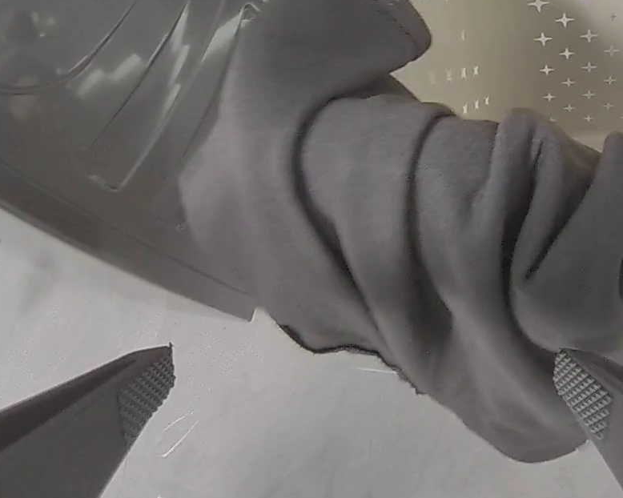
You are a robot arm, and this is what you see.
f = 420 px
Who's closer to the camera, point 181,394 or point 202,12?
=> Point 202,12.
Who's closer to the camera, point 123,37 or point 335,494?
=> Point 123,37.
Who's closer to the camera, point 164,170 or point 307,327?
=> Point 307,327.
